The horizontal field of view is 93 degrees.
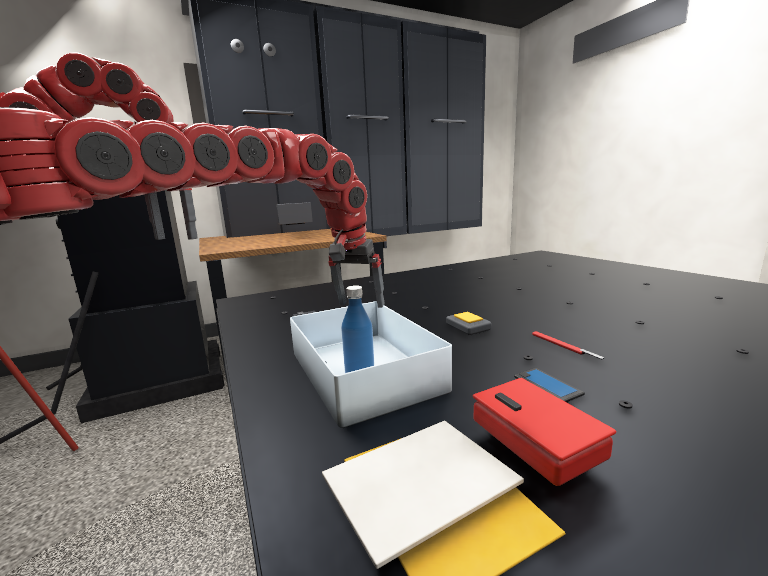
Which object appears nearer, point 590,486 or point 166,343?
point 590,486

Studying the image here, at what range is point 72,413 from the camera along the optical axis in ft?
7.634

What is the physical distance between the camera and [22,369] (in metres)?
2.925

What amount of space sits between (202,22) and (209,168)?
2903 mm

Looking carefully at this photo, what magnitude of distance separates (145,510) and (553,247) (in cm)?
437.6

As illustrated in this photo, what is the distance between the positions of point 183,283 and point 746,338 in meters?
2.733

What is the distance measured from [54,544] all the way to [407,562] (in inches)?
70.39

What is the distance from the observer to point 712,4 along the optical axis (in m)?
2.765

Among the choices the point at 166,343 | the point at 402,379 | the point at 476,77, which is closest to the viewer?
the point at 402,379

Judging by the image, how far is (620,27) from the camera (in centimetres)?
330.1

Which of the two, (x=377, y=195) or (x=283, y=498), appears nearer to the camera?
(x=283, y=498)

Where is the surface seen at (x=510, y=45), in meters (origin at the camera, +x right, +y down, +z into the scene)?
(1.490, -2.857, 4.314)

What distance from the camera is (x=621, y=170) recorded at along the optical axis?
353.7 cm

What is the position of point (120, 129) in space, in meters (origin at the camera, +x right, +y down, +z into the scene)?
(-0.285, -0.172, 0.396)

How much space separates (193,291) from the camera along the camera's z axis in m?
2.592

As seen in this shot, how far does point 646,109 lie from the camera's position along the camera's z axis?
3267 mm

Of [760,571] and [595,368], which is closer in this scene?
[760,571]

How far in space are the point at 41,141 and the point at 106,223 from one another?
2194 mm

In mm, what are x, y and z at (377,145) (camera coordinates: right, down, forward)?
(-59, -1289, 3313)

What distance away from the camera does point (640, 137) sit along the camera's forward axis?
10.973 ft

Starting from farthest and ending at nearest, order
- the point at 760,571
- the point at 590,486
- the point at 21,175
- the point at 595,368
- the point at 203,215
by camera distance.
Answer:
the point at 203,215 > the point at 595,368 > the point at 590,486 > the point at 760,571 > the point at 21,175

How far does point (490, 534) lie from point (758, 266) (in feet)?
11.700

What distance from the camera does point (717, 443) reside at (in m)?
0.603
